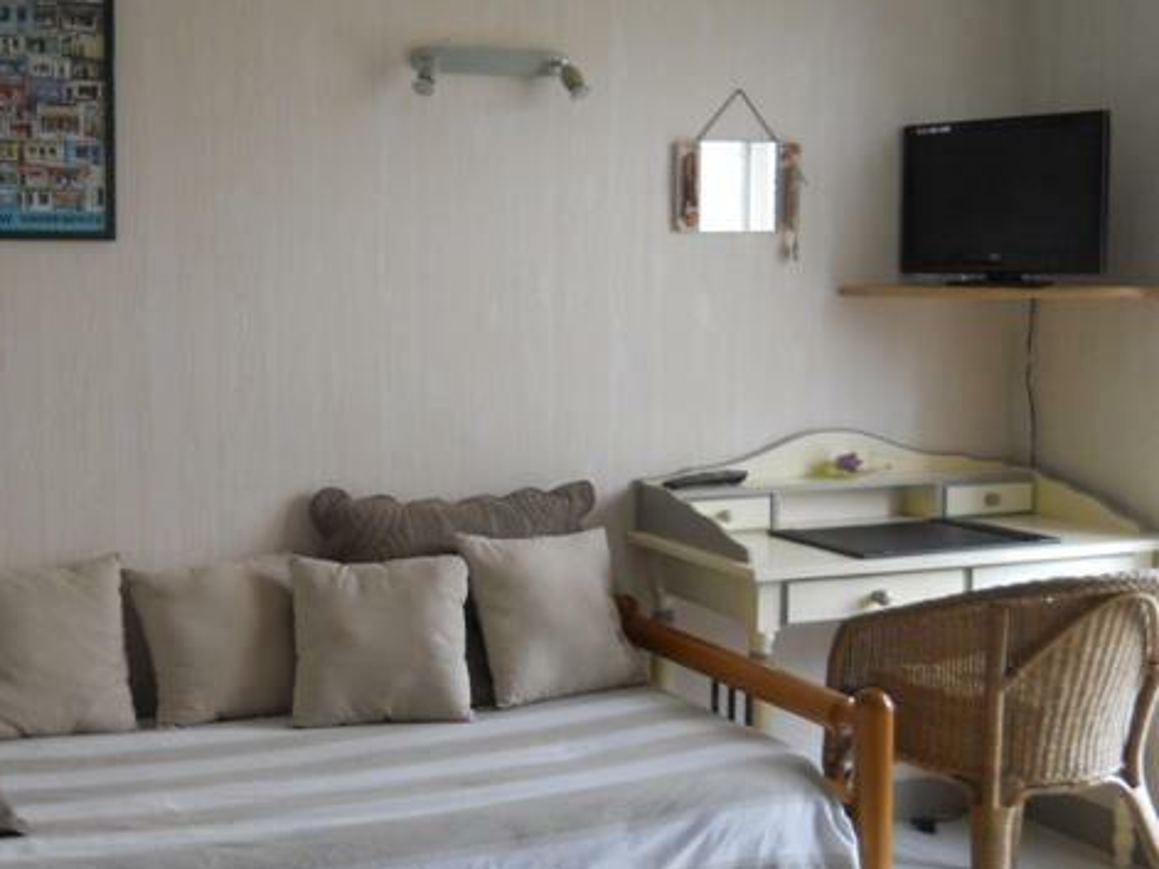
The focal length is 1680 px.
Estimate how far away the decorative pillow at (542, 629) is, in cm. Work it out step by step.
Edge pixels: (533, 537), (570, 696)
Actual size ~ 36.2 cm
Apparent size = sqrt((570 - 533)**2 + (696 - 537)**2) = 163 px
Distance = focal length * actual size / apparent size = 1680 * 36.2 / 163 = 373.1 cm
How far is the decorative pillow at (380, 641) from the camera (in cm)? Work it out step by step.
Edge pixels: (294, 641), (467, 641)
Actual size ~ 36.5 cm
Apparent size = 467 - 294 = 173 px
Distance = focal length * actual size / apparent size = 1680 * 36.5 / 173 = 354.5 cm
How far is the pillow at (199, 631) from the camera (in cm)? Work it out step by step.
Edge pixels: (211, 562), (211, 722)
Actual size ~ 34.0 cm
Apparent size = 722 - 562 = 160 px
Distance = focal length * actual size / apparent size = 1680 * 34.0 / 160 = 357.0 cm
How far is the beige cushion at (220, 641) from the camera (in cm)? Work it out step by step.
Edge pixels: (208, 563), (207, 723)
Actual size ~ 34.1 cm
Apparent size = sqrt((208 - 207)**2 + (723 - 563)**2) = 160 px
Distance = focal length * actual size / apparent size = 1680 * 34.1 / 160 = 358.1 cm
